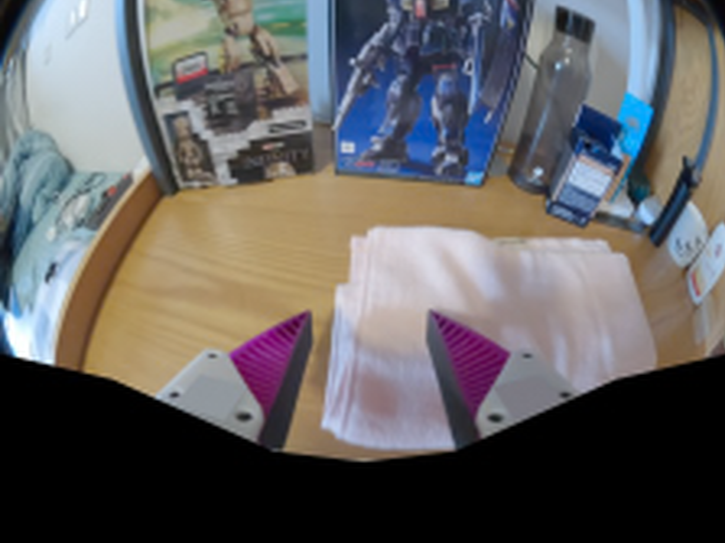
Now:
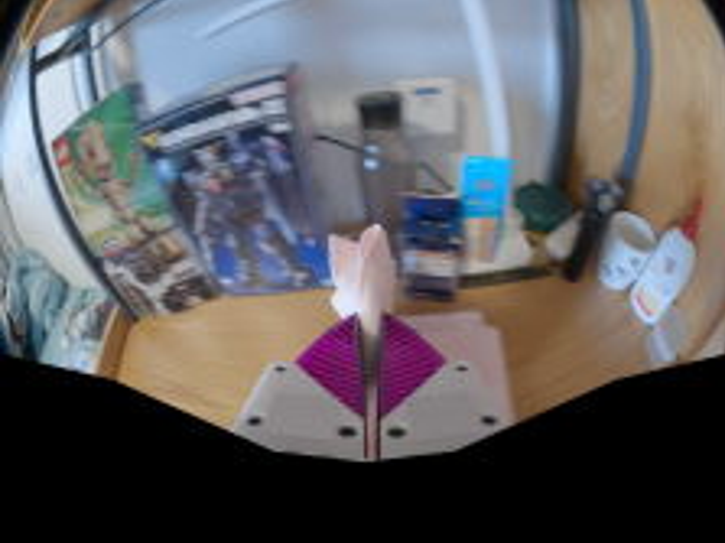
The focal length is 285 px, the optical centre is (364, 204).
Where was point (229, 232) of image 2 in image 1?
[401, 73]
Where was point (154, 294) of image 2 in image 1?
[223, 150]
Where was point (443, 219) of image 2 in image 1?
[604, 140]
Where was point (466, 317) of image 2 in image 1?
[597, 243]
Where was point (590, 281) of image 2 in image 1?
[663, 251]
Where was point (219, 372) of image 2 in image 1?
[319, 267]
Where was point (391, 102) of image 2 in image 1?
[588, 23]
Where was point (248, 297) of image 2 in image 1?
[362, 178]
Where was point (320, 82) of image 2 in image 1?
out of view
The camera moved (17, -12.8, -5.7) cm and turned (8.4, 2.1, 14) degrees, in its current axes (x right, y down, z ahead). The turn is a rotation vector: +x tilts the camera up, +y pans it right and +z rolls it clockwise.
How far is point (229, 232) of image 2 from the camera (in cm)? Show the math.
In image 1: (401, 73)
Lens distortion: too large to triangulate
Depth by eye ≈ 33.0 cm
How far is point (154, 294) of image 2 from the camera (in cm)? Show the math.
In image 1: (223, 150)
Lens distortion: too large to triangulate
Depth by eye ≈ 36.2 cm
